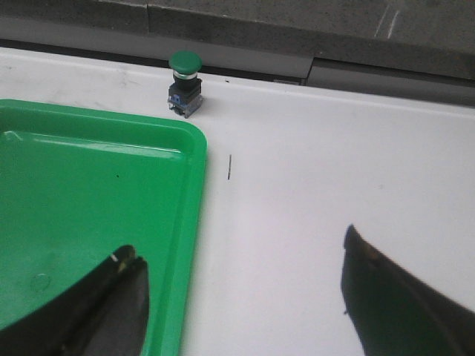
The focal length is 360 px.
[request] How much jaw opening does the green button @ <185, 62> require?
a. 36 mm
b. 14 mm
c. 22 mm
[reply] a
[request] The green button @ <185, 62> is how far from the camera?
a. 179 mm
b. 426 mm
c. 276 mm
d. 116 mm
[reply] b
